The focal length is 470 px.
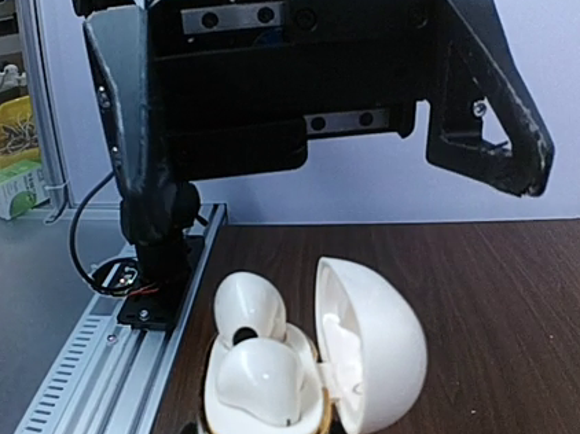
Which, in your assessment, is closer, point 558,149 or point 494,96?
point 494,96

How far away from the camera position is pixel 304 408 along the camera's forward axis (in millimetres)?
69

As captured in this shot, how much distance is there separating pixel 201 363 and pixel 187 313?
3.24 inches

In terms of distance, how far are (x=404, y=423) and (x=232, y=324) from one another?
35.0 centimetres

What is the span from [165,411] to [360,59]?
35.7cm

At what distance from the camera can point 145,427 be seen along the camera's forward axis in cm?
37.0

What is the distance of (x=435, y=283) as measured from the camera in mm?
562

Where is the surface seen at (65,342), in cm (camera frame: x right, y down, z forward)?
(-24.6, 14.2, 46.3)

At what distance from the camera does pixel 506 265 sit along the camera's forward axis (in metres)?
0.59

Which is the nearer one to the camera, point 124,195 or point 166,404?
point 124,195

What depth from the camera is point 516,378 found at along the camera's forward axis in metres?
0.41

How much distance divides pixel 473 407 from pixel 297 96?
0.35 meters

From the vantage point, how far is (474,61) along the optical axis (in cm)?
12.5

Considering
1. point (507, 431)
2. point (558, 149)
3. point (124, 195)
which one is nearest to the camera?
point (124, 195)

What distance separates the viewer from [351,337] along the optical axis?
0.282 feet

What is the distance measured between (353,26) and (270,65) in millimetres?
32

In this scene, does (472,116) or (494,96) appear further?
(472,116)

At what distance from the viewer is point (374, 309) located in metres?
0.08

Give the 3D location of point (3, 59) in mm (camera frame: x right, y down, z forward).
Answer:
(-819, -449, 1109)

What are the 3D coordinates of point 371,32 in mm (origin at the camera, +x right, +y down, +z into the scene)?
(29, -63, 151)

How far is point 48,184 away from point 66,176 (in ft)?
0.12

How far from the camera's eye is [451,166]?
157 mm

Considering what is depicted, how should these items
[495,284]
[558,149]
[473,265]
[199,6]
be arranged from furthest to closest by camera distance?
[558,149], [473,265], [495,284], [199,6]
